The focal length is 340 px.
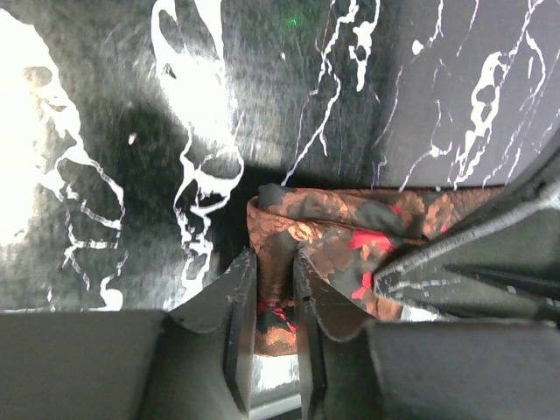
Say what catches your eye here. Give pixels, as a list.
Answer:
- tie [350,219]

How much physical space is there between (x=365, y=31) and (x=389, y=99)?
0.111 feet

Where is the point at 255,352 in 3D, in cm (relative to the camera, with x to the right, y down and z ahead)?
(-1.1, 5.9, 14.5)

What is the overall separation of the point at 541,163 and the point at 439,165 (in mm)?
71

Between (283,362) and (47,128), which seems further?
(283,362)

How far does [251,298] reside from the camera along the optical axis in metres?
0.107

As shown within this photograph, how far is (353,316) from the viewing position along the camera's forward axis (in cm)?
7.9

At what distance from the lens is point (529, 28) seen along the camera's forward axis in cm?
18.4

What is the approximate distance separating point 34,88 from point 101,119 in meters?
0.019

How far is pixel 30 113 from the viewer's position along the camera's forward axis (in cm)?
10.4

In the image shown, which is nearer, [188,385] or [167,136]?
[188,385]

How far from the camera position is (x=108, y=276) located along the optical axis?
0.136m

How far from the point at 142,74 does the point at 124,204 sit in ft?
0.154

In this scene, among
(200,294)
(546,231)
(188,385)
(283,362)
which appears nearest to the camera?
(188,385)

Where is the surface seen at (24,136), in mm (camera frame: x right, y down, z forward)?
(-81, -24, 106)

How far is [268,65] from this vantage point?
0.428ft

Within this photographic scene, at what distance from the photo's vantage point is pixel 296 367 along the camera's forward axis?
21.1cm

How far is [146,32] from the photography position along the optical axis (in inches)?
4.31
